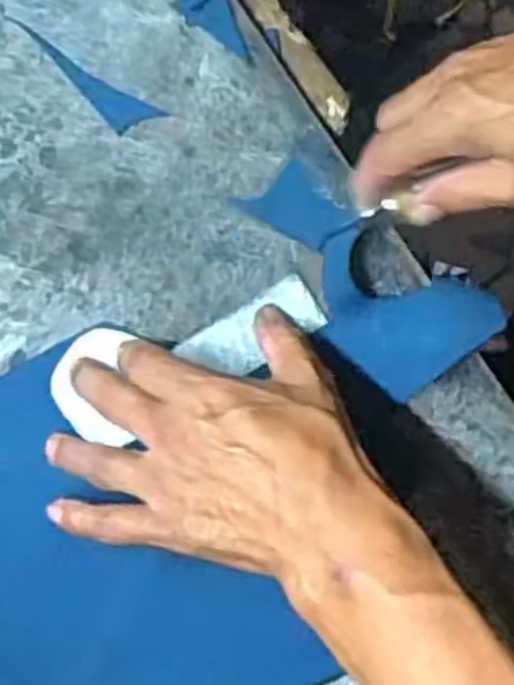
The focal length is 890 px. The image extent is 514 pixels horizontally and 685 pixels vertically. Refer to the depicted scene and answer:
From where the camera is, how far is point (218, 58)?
480mm

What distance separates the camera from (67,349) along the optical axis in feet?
1.53

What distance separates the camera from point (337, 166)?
468mm

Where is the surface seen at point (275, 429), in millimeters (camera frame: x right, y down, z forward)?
(8, 35, 373)

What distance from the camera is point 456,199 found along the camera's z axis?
384 millimetres

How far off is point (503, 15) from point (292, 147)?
1215 millimetres

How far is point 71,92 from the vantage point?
490 millimetres

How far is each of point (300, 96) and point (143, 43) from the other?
0.09 metres

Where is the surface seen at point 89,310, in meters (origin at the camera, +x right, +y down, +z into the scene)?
(-0.086, -0.018, 0.471)

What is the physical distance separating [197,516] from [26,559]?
0.10m

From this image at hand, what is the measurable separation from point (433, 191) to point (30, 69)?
0.806 ft

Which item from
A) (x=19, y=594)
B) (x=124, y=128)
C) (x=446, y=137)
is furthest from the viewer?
(x=124, y=128)

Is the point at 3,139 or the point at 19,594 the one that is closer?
the point at 19,594

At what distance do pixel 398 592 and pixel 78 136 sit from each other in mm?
297

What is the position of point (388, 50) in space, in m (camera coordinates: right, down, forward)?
(0.231, -0.518, 1.516)

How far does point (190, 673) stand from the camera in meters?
0.43

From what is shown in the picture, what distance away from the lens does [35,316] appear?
473mm

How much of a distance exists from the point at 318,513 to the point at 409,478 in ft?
0.35

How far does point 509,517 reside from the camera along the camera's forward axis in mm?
435

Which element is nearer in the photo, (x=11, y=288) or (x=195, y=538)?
(x=195, y=538)

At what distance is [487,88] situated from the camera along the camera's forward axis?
1.136 ft

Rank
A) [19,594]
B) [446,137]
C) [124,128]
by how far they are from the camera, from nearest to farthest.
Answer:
1. [446,137]
2. [19,594]
3. [124,128]

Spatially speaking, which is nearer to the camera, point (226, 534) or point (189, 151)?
point (226, 534)
